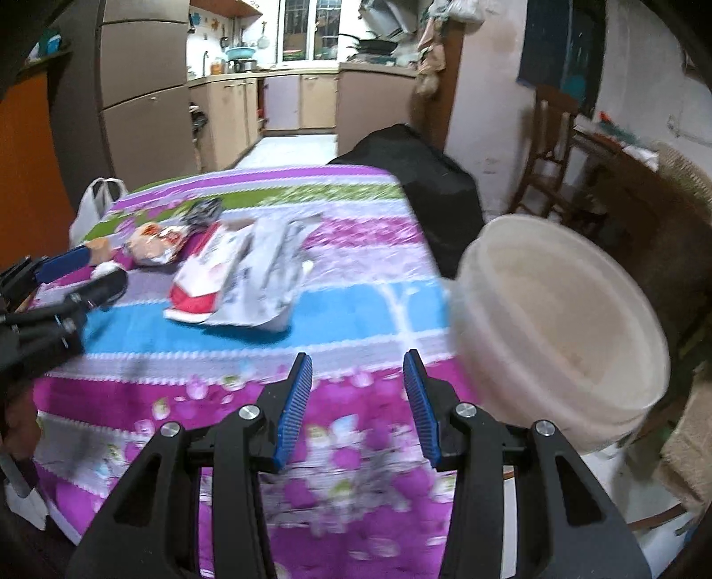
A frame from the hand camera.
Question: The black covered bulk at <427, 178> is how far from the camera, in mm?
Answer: 1077 mm.

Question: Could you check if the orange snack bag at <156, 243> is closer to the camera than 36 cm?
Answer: Yes.

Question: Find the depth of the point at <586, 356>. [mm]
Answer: 263 mm.

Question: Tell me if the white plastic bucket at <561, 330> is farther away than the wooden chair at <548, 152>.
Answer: No.

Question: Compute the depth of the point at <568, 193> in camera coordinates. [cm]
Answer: 101.4 cm.

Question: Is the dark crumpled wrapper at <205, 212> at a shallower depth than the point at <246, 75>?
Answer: Yes.

